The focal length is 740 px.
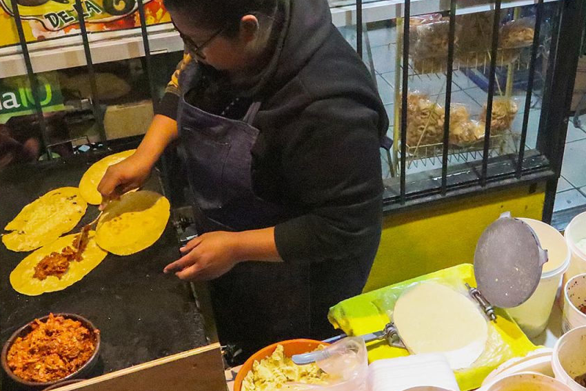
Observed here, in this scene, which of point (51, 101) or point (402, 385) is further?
point (51, 101)

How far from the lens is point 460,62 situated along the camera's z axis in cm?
232

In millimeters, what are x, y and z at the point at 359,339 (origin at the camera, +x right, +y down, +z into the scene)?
(130, 279, 1440)

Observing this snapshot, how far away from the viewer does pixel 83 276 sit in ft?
5.06

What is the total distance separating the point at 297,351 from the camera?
1528 mm

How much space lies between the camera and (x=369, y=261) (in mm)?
1865

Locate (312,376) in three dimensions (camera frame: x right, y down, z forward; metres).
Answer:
(0.04, 0.34, 1.42)

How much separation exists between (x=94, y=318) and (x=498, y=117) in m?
1.54

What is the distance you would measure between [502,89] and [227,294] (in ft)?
3.88

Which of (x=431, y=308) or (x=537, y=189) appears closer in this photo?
(x=431, y=308)

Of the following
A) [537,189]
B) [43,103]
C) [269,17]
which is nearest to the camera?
[269,17]

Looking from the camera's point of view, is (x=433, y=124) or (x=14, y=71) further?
(x=433, y=124)

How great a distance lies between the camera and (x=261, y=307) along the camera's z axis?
191 centimetres

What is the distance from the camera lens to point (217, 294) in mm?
1956

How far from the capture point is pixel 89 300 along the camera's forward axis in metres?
1.48

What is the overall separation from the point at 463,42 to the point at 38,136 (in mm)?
1269

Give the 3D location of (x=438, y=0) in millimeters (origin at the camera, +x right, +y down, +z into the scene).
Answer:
(426, -572, 2131)

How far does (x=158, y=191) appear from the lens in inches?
69.9

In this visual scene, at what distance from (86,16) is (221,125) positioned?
60 cm

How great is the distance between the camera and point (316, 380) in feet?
4.58

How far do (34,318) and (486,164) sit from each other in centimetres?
150

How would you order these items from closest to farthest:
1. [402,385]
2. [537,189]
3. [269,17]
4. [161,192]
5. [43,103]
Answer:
[402,385], [269,17], [161,192], [43,103], [537,189]

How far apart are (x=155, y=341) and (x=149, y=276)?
19 centimetres
